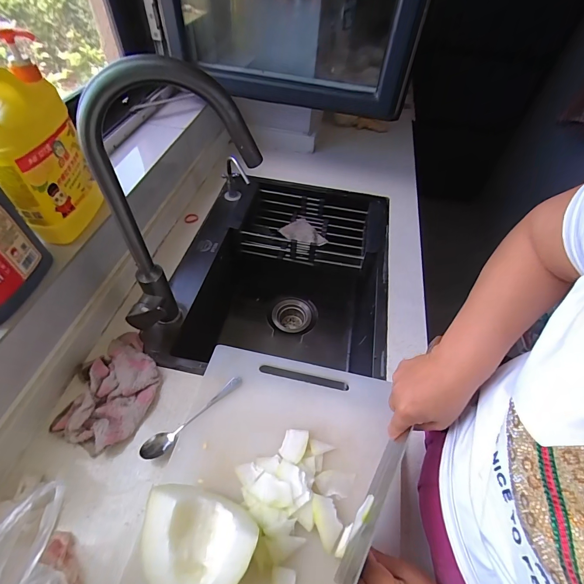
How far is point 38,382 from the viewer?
1.621 ft

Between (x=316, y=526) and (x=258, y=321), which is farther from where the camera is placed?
(x=258, y=321)

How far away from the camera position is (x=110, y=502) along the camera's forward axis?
0.43 meters

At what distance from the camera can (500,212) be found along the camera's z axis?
1.73 m

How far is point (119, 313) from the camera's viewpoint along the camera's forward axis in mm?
613

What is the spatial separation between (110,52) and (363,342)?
1.01 metres

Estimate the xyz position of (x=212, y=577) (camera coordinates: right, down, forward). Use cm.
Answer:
(-8.5, 30.5, 34.6)

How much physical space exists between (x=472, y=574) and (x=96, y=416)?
0.50 metres

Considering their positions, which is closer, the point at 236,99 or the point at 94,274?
the point at 94,274

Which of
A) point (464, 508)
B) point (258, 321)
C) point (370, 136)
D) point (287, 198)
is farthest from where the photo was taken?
point (370, 136)

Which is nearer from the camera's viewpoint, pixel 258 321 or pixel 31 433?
pixel 31 433

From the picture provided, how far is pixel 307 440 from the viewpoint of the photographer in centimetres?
47.3

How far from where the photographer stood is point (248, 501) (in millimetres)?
421

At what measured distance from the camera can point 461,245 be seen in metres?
1.76

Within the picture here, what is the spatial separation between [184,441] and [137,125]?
2.445 ft

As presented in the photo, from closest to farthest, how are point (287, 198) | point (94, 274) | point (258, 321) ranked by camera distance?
point (94, 274) → point (287, 198) → point (258, 321)

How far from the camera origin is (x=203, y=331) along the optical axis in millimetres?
970

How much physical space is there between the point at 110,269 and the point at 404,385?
54.2 cm

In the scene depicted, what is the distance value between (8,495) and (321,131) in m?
1.15

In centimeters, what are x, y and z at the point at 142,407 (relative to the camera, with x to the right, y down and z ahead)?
(-22.7, 17.5, 49.5)

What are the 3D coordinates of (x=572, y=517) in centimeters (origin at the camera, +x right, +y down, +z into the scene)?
(16.6, 13.3, 19.2)

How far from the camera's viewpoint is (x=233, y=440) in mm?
474

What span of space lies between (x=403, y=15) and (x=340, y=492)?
788mm
